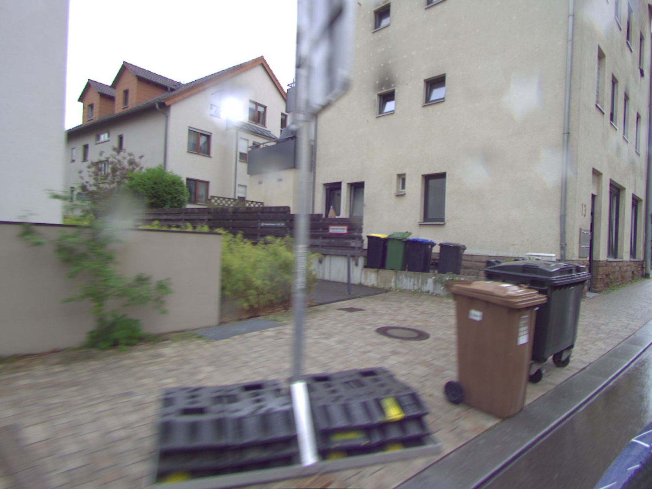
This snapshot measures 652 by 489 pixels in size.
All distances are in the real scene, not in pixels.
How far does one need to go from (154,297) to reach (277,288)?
7.88 feet

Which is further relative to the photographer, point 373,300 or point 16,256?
point 373,300

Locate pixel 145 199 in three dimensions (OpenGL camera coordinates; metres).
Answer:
(-7.64, 1.86, -17.02)

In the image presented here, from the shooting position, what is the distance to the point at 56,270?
4.49 metres

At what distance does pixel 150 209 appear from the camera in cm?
1582

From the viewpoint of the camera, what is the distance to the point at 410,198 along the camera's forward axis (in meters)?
12.6

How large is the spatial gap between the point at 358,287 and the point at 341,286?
0.44 metres

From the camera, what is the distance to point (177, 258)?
216 inches

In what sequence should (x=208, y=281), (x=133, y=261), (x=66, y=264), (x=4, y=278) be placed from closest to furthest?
(x=4, y=278) → (x=66, y=264) → (x=133, y=261) → (x=208, y=281)

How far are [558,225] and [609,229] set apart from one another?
5.61m

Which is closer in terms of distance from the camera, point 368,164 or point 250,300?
point 250,300

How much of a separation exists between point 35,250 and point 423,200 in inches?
404

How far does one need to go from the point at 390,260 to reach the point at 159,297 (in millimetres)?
6724

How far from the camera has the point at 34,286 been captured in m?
4.35

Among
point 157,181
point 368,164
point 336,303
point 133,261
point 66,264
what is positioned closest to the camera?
point 66,264

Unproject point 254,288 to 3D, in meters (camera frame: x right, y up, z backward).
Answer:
(-1.17, -0.69, -6.64)

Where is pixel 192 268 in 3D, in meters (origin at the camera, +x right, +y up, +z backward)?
(-1.87, -0.33, -5.63)

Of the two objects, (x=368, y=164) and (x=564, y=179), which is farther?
(x=368, y=164)

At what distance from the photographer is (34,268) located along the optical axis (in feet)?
14.3

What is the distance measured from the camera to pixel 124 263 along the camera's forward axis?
500 centimetres

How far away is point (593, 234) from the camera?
10.3 meters

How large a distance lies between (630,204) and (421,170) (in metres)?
7.34

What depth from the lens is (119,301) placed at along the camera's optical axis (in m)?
4.94
